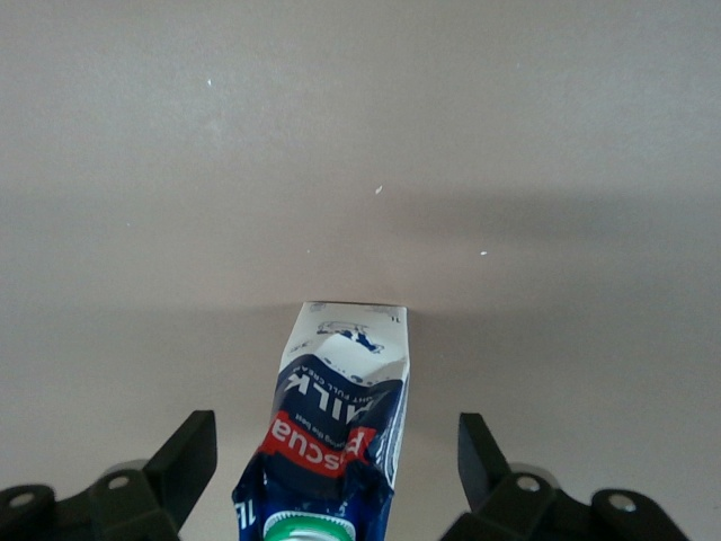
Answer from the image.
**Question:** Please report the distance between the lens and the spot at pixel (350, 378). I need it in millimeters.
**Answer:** 215 millimeters, roughly.

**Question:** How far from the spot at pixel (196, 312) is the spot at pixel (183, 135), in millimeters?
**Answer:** They're about 126 millimeters apart.

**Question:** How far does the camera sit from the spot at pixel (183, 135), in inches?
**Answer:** Depth: 11.4 inches.

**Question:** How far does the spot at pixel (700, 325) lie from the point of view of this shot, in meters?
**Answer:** Approximately 0.318 meters.

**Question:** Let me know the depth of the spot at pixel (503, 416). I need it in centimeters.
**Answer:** Close to 34.2 centimeters.

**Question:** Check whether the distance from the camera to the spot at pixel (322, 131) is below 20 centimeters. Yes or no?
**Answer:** No

